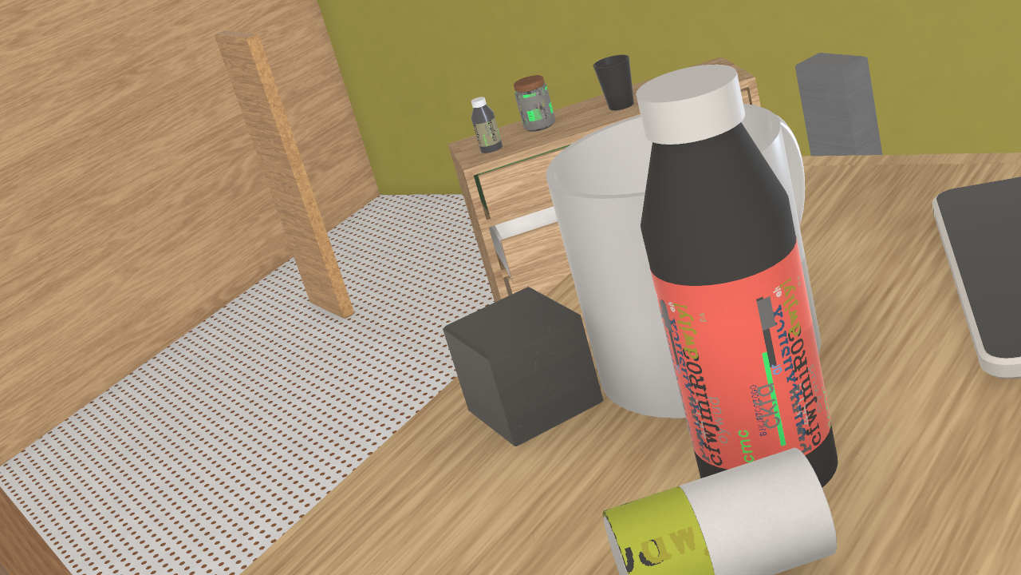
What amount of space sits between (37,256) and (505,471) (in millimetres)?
3444

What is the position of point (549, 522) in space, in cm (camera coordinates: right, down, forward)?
(1.3, 7.9, 45.6)

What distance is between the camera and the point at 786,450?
0.42 meters

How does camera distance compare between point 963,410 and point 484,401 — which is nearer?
point 963,410

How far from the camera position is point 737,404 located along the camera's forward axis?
0.42m

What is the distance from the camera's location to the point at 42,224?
3.69 metres

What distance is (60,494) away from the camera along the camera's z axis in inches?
132.89

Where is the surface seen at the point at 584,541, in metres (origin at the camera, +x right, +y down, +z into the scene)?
(0.024, 0.083, 0.441)

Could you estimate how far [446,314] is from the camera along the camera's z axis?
3745 mm

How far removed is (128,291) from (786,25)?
201.5cm

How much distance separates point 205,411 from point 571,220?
323.6 cm

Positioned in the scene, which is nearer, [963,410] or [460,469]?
[963,410]

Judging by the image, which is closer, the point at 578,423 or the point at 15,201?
the point at 578,423

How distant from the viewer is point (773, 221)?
1.299 ft

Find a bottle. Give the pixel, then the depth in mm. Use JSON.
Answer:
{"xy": [729, 279], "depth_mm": 397}

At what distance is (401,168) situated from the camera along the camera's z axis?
4.69 meters

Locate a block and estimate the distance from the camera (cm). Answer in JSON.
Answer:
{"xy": [523, 365], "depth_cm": 49.6}

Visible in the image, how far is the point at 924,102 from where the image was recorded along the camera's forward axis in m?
3.54

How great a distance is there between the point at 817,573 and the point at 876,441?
69 mm
